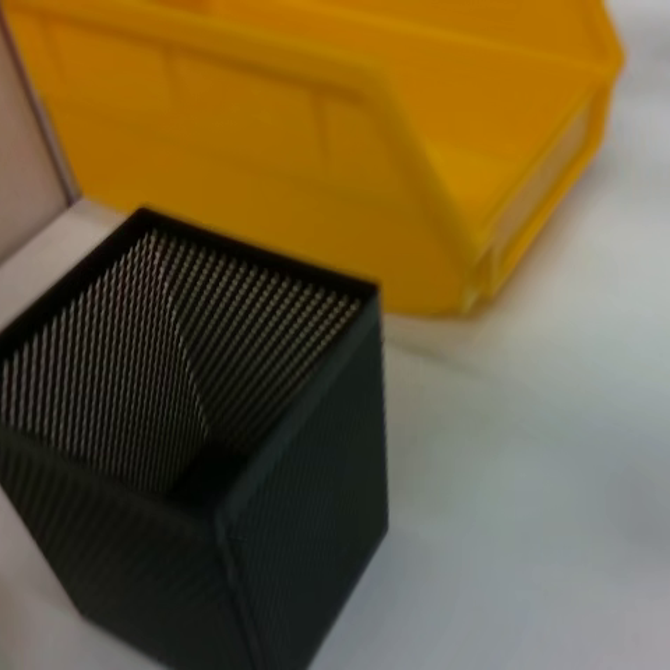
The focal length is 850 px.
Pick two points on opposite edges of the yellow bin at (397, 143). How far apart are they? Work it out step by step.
Physical size ~ 22.5 cm
Opposite edges: (67, 157), (591, 157)
Apparent size = 591 - 67 = 524 px
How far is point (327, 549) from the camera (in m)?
0.221
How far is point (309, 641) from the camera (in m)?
0.233
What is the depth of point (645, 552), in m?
0.259
